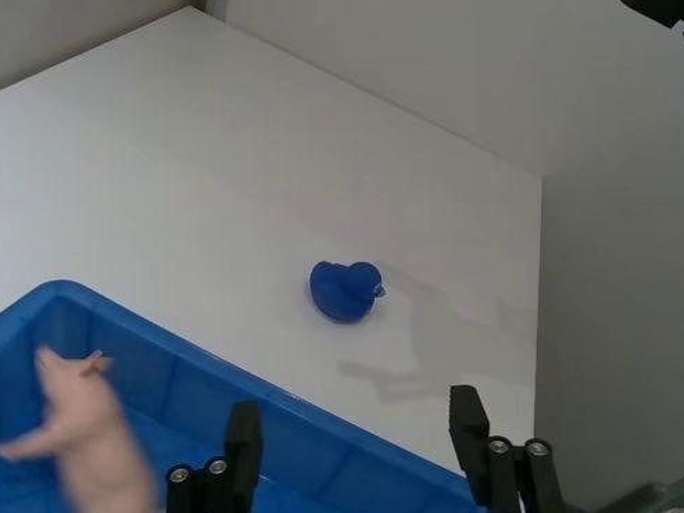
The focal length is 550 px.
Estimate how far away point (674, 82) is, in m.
0.56
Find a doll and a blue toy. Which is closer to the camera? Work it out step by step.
Doll: pixel (90, 454), depth ≈ 24.5 cm
Blue toy: pixel (346, 290), depth ≈ 38.2 cm
Compare the depths: 24.5 < 38.2
Answer: doll
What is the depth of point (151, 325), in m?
0.26
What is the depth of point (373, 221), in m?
0.49
